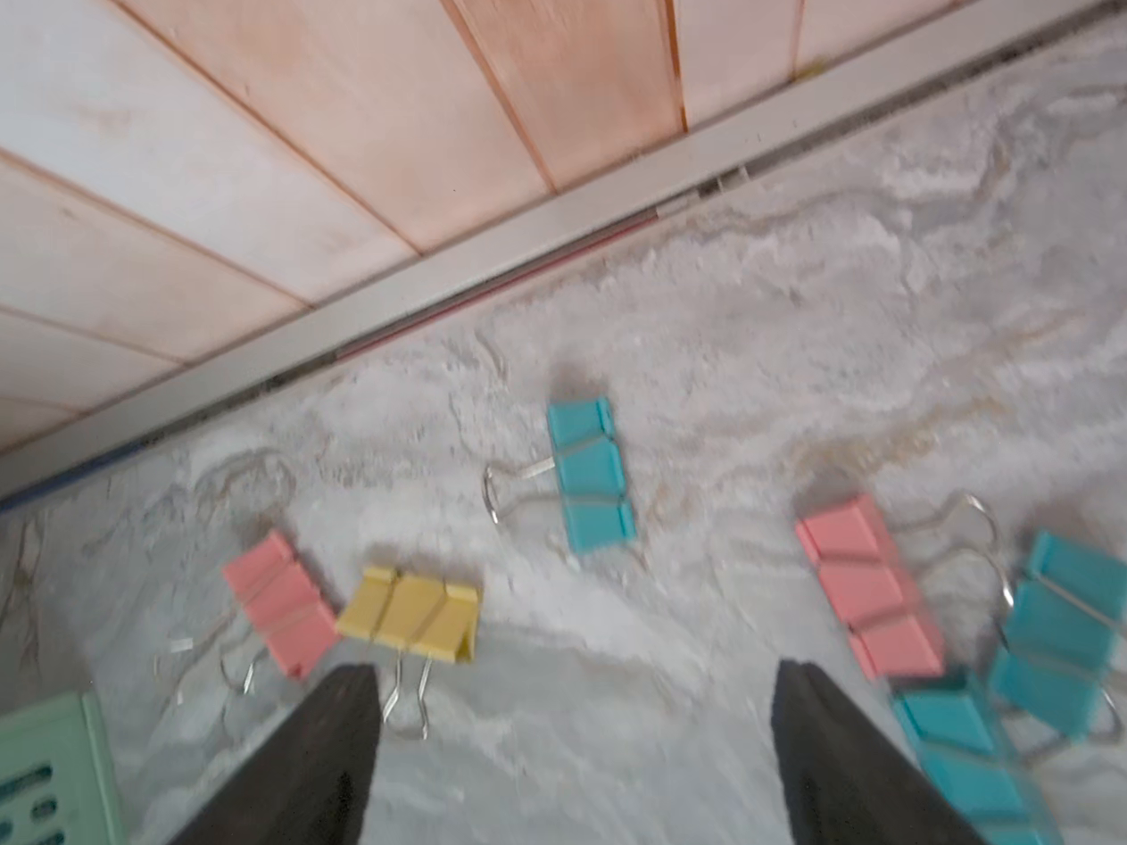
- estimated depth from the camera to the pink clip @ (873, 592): 19 cm
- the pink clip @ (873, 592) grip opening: 3 cm
